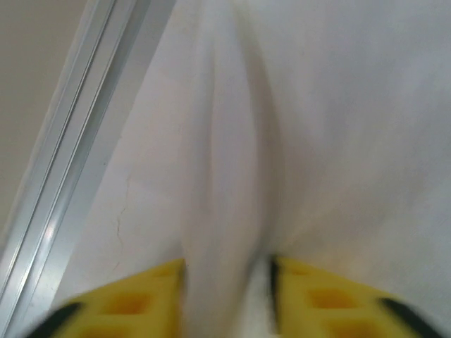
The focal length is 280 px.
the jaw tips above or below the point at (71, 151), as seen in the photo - below
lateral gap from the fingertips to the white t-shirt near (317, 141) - 3.2 cm right
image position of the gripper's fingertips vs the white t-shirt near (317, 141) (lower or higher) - lower
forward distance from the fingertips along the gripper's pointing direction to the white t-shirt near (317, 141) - 2.8 cm
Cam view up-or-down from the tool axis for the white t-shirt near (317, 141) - up
